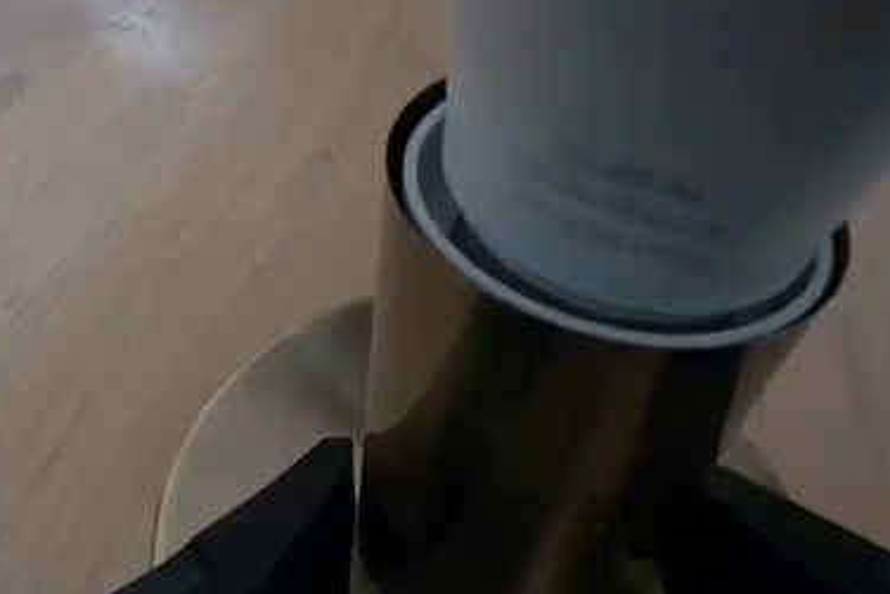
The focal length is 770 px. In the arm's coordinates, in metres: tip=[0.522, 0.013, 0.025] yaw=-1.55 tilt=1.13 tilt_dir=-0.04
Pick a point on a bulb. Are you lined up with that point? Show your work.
Bulb: at (663, 81)
Where the gripper would land if lowered vertically: (469, 581)
Offset right in the picture ≈ -0.004 m
Offset up in the picture ≈ -0.016 m, after correcting for the viewing angle (in raw pixels, the point is above the landing spot)
Picture right, in the arm's axes = (cos(yaw), sin(yaw)) = (cos(-1.55), sin(-1.55)) = (0.021, -1.000)
Picture up, in the arm's axes = (-sin(yaw), cos(yaw)) = (1.000, 0.021)
Move = offset right × picture right + offset up × picture up = -0.004 × (0.021, -1.000) + (-0.016) × (1.000, 0.021) = (-0.016, 0.004) m
Goal = tip + move = (0.522, 0.013) + (-0.016, 0.004) = (0.506, 0.017) m
Length of the move = √((-0.016)² + 0.004²) = 0.016 m
Lined up (within 0.02 m)? 0.016 < 0.02, so yes
